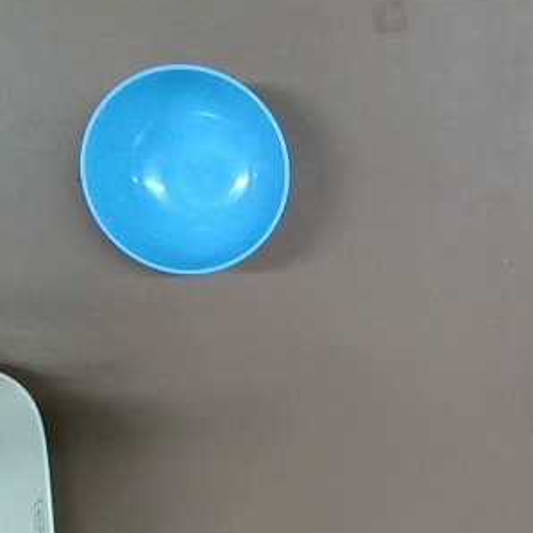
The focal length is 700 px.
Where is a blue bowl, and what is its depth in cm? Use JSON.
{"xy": [185, 160], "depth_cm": 49.6}
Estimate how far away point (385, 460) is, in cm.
56.0
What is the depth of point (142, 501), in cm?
55.4
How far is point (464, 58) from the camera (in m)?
0.500
